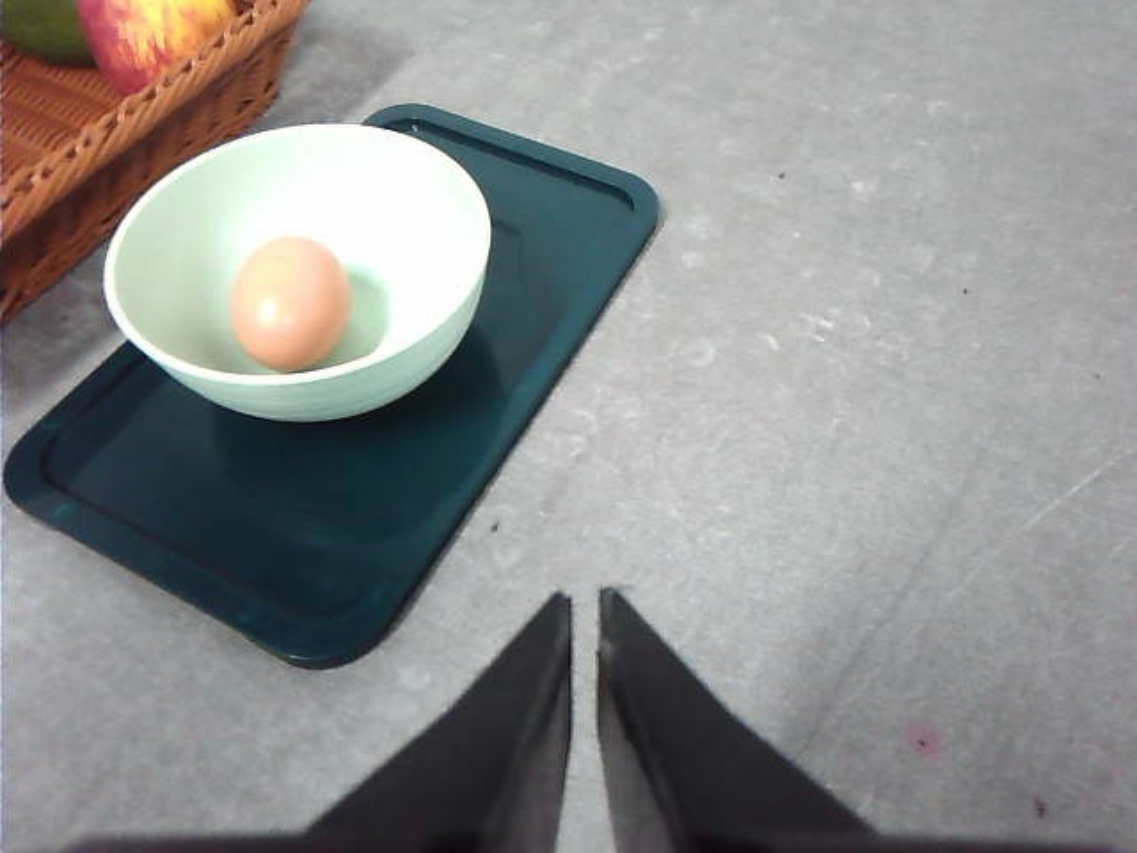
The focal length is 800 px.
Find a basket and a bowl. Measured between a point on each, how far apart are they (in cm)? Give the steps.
Basket: pixel (84, 146), depth ≈ 31.9 cm
Bowl: pixel (381, 196), depth ≈ 33.9 cm
Gap across the image ≈ 11.3 cm
Depth gap = 33.9 − 31.9 = 2.0 cm
Total distance = √(gap across the image² + depth gap²) = √(11.3² + 2.0²) = 11.5 cm
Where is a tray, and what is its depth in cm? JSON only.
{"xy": [302, 532], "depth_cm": 29.0}
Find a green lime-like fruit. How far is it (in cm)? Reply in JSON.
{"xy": [41, 27], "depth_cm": 40.0}
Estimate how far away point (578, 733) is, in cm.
25.7
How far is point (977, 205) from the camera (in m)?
0.401
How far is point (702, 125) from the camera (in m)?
0.434
